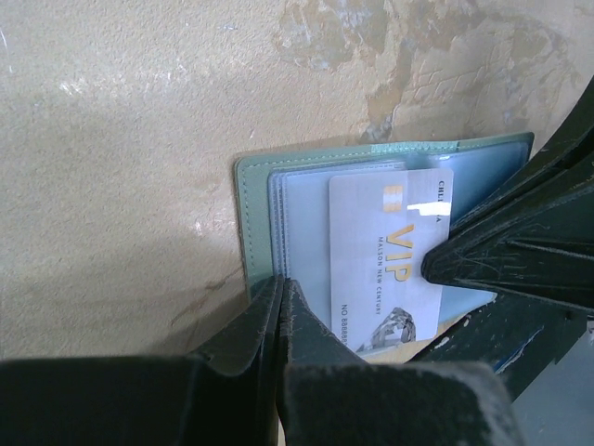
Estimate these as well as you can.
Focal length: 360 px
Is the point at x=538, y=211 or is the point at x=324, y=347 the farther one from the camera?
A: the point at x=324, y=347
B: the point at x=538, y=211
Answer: B: the point at x=538, y=211
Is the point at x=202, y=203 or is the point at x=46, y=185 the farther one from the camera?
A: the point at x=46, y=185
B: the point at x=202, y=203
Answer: B: the point at x=202, y=203
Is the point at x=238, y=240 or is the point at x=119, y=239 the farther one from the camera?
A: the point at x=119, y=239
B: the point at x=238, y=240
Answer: B: the point at x=238, y=240
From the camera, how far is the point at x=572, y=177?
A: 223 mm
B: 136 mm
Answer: B: 136 mm
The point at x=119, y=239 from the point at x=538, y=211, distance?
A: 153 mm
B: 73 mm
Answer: A: 153 mm
